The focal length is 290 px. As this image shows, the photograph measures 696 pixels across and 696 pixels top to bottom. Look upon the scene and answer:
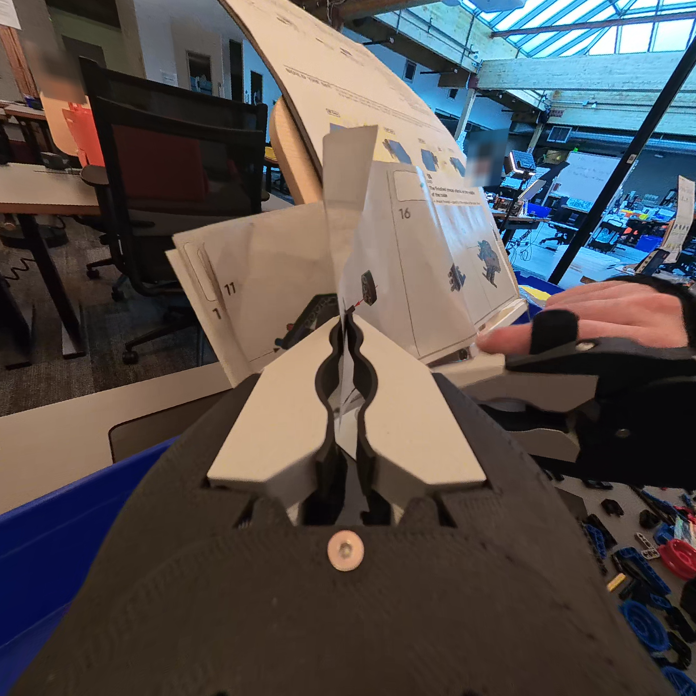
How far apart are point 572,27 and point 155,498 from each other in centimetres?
800.6

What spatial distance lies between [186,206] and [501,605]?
49.55 inches

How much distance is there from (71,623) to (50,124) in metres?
1.864

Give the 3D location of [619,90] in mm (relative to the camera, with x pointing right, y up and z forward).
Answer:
(4549, 4313, 4889)

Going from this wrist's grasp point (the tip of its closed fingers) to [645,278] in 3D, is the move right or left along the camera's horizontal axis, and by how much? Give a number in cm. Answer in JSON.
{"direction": "right", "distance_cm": 18.5}

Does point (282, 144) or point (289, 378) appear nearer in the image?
point (289, 378)

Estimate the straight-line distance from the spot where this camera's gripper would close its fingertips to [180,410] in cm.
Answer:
30.2

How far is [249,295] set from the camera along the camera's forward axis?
15.9 cm

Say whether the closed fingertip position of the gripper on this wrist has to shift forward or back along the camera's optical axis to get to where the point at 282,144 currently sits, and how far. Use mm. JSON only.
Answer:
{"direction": "forward", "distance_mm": 26}

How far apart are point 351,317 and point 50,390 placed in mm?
1646

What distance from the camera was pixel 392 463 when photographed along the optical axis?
2.65 inches

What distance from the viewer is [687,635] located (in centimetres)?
25.1

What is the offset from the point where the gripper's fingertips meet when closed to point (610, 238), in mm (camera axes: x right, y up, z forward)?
(4060, 1677, 4356)

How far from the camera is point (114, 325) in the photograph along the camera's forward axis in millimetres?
1610

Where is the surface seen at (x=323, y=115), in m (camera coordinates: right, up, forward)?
(-0.017, 0.164, 0.206)

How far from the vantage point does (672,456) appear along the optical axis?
14.4 cm

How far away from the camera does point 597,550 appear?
296mm

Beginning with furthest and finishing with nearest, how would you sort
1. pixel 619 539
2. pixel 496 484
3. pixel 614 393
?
pixel 619 539
pixel 614 393
pixel 496 484

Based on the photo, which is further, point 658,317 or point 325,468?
point 658,317

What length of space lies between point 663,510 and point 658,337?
367mm

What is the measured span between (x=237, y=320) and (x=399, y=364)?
0.099m

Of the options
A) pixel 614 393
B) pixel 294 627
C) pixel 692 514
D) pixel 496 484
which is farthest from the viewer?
pixel 692 514

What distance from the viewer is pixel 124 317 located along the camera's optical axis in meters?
1.676

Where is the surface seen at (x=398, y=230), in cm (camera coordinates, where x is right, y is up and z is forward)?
(3.0, 7.0, 17.4)

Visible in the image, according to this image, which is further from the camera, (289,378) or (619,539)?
(619,539)

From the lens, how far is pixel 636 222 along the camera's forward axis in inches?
180.84

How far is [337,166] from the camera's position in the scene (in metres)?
0.112
